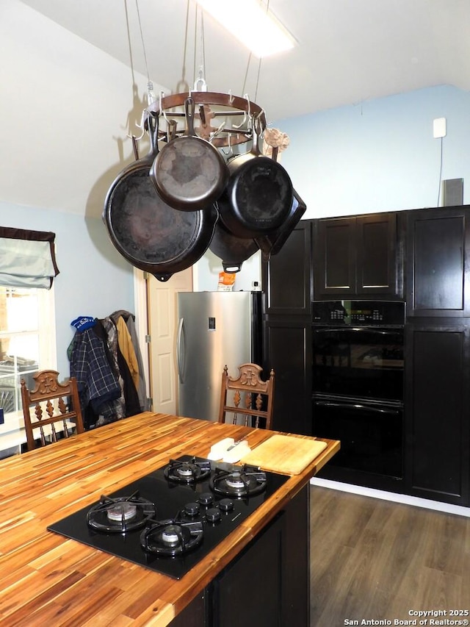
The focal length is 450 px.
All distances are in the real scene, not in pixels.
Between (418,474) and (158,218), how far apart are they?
8.83 feet

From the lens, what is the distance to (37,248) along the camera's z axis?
11.5 ft

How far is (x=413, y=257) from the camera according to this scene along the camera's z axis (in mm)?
3111

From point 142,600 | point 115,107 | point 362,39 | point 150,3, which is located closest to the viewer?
point 142,600

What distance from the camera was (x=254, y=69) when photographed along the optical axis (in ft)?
9.77

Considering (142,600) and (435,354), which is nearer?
(142,600)

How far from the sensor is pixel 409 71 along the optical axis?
309 cm

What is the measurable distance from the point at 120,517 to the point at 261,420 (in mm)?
2580

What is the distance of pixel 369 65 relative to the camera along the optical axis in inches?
118

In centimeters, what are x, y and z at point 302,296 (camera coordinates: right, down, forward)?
(53, -13, 354)

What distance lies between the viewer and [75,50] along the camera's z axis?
2592mm

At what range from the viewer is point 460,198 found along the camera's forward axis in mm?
3232

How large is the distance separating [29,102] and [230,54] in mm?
1252

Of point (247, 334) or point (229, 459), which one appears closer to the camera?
point (229, 459)

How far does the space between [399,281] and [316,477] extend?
1696 mm

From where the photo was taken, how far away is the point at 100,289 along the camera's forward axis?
421 centimetres

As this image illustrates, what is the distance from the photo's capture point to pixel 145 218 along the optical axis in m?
1.47

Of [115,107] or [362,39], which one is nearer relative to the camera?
[362,39]

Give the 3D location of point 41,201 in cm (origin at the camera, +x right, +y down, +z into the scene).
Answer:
(-152, -88, 353)

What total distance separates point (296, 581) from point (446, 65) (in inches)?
126

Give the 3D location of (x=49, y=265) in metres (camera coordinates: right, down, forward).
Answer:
(-1.48, -0.38, 3.58)

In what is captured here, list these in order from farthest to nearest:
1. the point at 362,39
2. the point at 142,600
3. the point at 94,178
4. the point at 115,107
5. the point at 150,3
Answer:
the point at 94,178 → the point at 115,107 → the point at 362,39 → the point at 150,3 → the point at 142,600

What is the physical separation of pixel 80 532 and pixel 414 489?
2.61 m
